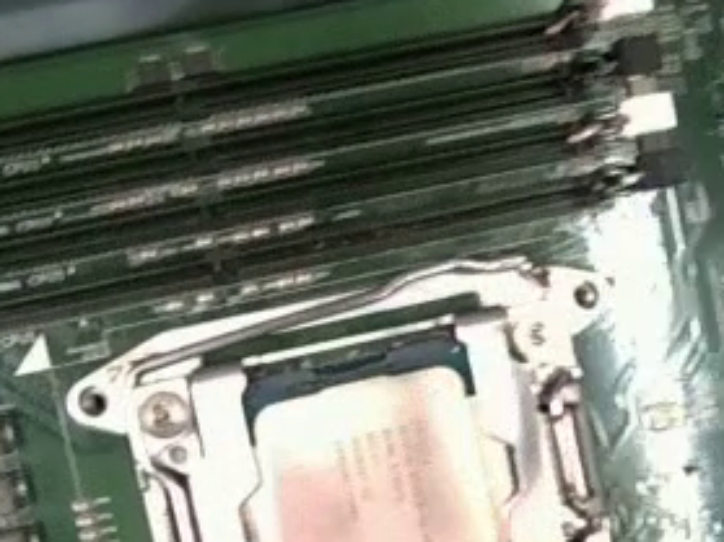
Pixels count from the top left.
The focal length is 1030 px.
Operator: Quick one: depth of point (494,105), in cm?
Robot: 19.5 cm or so.
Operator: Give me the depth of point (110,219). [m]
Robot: I'd estimate 0.187 m.
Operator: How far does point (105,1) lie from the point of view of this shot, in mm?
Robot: Depth: 182 mm.
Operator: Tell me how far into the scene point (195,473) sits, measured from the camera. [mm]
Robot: Maybe 183 mm.
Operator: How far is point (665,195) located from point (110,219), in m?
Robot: roughly 0.104 m
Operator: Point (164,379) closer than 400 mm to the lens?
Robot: Yep
